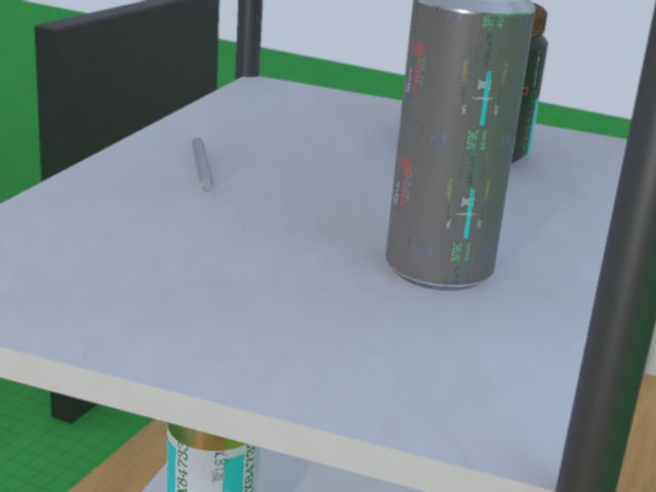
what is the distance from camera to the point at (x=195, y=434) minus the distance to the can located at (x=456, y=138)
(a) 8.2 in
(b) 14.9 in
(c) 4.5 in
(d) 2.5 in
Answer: a
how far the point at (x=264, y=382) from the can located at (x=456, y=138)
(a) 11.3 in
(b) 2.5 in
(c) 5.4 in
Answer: c
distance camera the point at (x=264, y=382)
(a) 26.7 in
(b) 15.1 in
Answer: b
